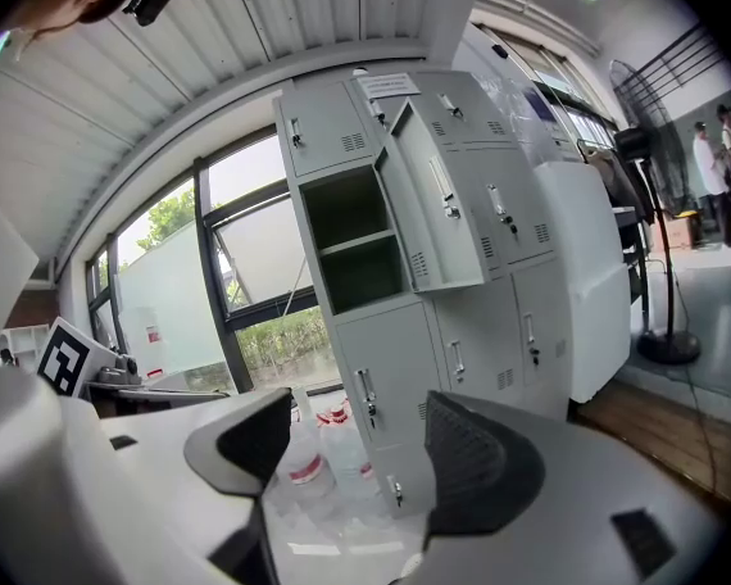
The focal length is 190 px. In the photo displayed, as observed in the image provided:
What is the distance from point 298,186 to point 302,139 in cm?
19.2

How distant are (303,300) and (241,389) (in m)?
0.84

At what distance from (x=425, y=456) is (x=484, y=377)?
0.34 metres

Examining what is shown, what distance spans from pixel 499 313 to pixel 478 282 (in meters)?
0.32

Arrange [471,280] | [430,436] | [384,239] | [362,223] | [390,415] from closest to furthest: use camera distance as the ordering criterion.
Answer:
[430,436], [471,280], [390,415], [384,239], [362,223]

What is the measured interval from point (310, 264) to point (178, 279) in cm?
160.2

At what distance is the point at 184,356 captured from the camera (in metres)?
1.26

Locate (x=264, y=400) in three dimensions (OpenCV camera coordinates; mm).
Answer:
(-41, 44, 67)

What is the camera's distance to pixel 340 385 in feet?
4.11

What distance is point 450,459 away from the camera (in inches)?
2.44

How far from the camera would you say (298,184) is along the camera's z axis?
543mm

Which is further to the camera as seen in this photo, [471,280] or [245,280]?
[245,280]

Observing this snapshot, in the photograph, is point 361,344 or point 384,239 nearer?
point 361,344

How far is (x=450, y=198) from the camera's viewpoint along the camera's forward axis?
0.34 meters

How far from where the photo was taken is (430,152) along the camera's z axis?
0.34m

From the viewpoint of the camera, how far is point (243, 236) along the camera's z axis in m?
1.31

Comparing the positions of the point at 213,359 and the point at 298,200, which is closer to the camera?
the point at 298,200

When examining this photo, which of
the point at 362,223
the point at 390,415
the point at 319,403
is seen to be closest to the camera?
the point at 390,415

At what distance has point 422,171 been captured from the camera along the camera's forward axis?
15.11 inches

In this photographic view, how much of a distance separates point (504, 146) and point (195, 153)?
2186mm

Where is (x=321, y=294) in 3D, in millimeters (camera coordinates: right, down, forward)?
(-127, 5, 546)

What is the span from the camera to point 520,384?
21.42 inches

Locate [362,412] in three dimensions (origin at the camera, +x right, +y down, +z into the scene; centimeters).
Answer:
(-0.7, 37.1, 54.1)
